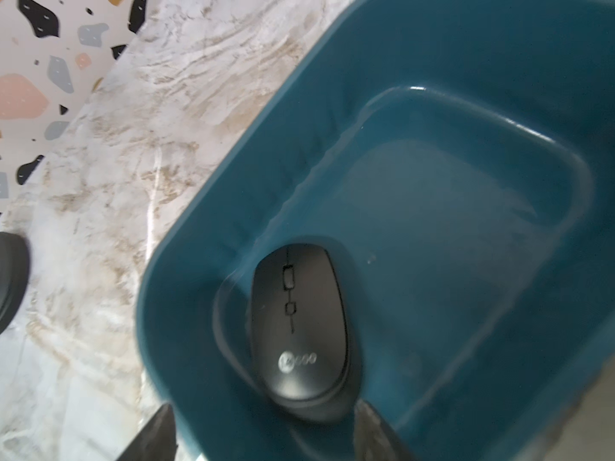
[INFO] grip width for the black mouse: 6 centimeters
[INFO] camera range to the black mouse: 15 centimeters
